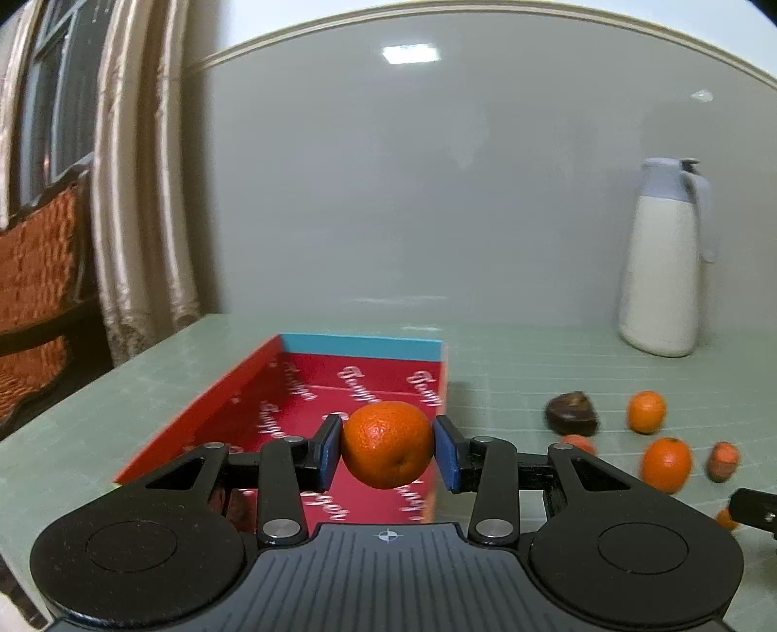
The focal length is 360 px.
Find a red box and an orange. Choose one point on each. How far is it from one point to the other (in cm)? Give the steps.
Red box: pixel (297, 378), depth: about 36.1 cm
Orange: pixel (387, 442), depth: about 12.2 cm
Offset in the image plane: about 9.1 cm
Depth offset = 36.1 - 12.2 = 23.9 cm
Total distance = sqrt(offset in the image plane^2 + depth offset^2) = sqrt(9.1^2 + 23.9^2) = 25.6 cm
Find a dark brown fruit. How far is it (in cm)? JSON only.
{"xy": [570, 413], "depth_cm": 26.2}
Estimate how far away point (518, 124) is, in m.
0.454
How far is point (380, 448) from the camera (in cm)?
12.1
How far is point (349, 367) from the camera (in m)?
0.349
